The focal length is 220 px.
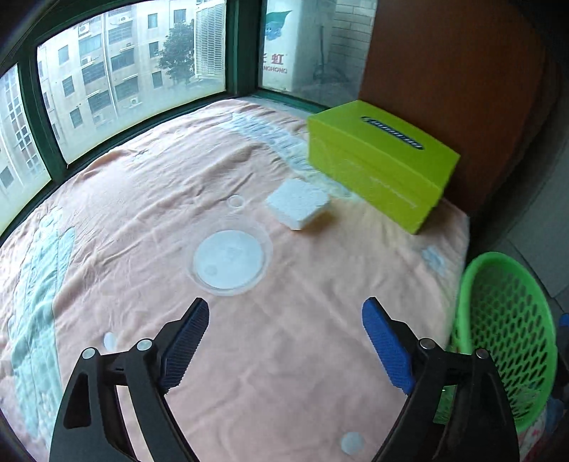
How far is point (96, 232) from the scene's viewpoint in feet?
0.775

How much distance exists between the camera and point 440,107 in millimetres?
236

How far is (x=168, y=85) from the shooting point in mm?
444

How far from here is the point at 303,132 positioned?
41.9cm

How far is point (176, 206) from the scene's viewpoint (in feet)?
0.891

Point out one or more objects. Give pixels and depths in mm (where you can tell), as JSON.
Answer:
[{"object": "bed", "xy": [142, 198], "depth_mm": 280}, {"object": "clear lid", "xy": [230, 258]}]

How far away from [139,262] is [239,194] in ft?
0.522

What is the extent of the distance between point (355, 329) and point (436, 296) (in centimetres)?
11.5

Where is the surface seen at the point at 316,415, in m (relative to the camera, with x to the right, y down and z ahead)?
(0.027, 0.144, 0.137)

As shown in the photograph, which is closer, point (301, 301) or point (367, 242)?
point (301, 301)

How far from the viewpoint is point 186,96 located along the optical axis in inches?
20.12

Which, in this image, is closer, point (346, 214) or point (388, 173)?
point (388, 173)

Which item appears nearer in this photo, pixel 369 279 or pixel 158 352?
pixel 158 352

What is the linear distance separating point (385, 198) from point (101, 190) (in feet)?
1.566

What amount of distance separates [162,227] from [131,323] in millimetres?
127

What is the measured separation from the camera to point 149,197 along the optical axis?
282mm

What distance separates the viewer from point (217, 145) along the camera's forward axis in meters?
0.374

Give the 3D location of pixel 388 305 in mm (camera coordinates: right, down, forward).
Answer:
(107, 65, 201)
